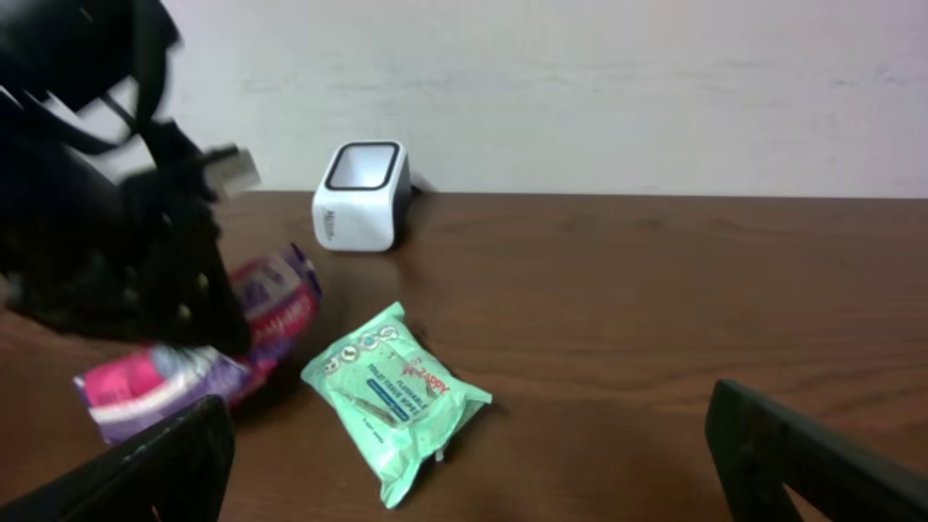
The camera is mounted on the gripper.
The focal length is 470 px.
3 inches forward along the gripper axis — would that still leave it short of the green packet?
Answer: yes
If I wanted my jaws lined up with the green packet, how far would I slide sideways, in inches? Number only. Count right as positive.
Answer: -1.3
